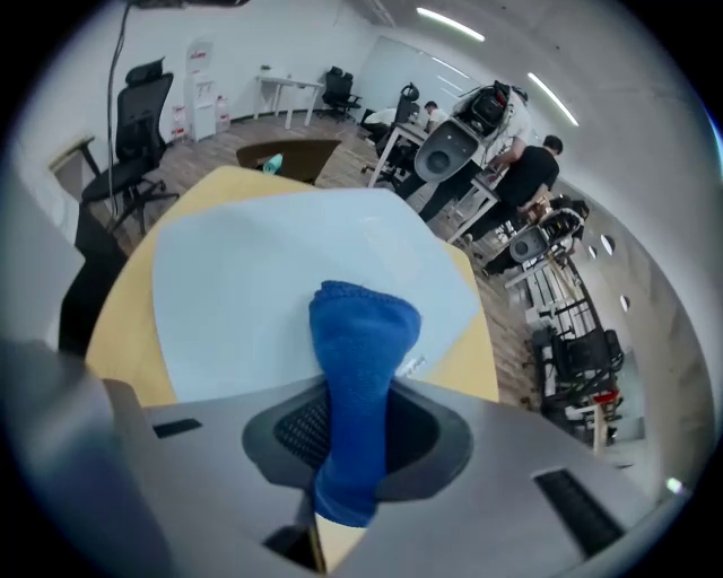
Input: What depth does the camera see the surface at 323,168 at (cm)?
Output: Close to 170 centimeters.
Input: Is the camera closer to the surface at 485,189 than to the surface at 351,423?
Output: no
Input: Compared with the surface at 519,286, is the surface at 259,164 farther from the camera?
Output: no
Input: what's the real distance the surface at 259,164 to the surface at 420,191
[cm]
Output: I'd say 240 centimeters.
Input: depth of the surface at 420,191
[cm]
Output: Depth: 239 centimeters.
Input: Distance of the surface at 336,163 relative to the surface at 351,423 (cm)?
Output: About 250 centimeters, straight-line.
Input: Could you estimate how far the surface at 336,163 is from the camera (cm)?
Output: Estimated at 187 centimeters.
